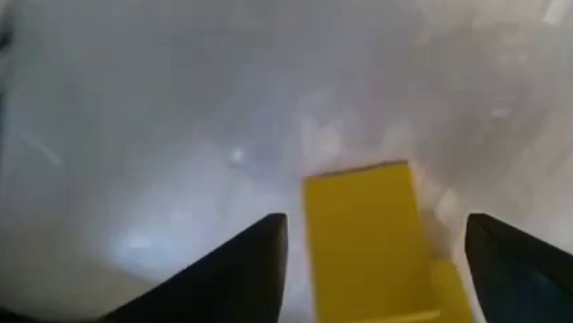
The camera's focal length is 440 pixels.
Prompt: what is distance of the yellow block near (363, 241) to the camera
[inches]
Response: The yellow block near (363, 241) sits about 4 inches away.

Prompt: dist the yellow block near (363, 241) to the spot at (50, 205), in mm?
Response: Somewhere around 96 millimeters.

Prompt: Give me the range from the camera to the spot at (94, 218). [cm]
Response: It's 14 centimeters away.

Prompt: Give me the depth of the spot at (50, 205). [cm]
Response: Roughly 14 centimeters.

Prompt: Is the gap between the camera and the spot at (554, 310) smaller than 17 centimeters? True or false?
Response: True

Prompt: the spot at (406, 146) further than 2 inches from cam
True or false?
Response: True

